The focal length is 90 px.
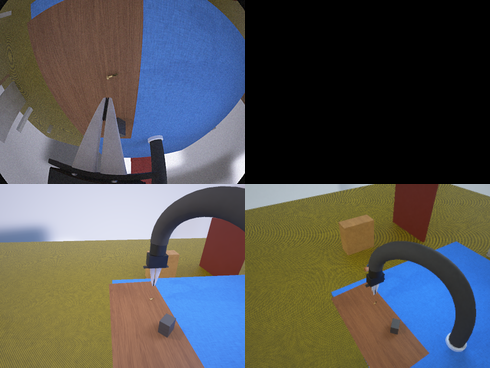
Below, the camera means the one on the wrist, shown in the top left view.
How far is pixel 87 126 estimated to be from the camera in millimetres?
366

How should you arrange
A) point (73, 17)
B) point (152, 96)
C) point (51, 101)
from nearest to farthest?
1. point (73, 17)
2. point (152, 96)
3. point (51, 101)

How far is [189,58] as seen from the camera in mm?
161

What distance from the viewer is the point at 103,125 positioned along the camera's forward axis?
1.157 feet

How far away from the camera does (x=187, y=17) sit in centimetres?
10.3

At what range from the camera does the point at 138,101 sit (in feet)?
0.833

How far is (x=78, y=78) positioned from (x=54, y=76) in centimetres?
7.8

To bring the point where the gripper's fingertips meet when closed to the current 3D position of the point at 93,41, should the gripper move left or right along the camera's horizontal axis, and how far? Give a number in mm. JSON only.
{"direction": "left", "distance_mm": 32}

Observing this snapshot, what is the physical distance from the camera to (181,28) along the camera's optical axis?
12.1cm

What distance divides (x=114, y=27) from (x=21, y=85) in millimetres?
2557

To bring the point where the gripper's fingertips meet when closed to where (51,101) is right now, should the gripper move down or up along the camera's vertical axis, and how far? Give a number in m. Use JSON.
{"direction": "down", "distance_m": 0.193}

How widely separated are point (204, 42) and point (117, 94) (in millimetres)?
261

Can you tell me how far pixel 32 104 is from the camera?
5.289ft

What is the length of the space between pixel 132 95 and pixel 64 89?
7.58 inches

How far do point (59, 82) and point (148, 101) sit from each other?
260 millimetres

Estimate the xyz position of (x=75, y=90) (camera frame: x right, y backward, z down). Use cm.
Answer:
(-12.9, -23.0, -0.3)

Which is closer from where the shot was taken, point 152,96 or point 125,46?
point 125,46

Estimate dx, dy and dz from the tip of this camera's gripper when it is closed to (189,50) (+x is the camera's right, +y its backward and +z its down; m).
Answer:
(0.169, -0.013, -0.102)

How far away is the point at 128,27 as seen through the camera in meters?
0.132

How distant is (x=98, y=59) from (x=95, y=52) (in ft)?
0.056

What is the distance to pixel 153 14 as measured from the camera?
11.3 cm

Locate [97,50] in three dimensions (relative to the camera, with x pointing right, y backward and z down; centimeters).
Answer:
(-4.9, -16.1, -8.1)

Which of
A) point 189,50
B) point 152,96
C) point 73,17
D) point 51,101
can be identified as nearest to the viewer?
point 73,17

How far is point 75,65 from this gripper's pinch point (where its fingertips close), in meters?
0.116

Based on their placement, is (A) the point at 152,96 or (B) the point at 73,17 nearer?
(B) the point at 73,17

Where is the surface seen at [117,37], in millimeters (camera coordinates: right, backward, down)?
(-10, -145, -98)
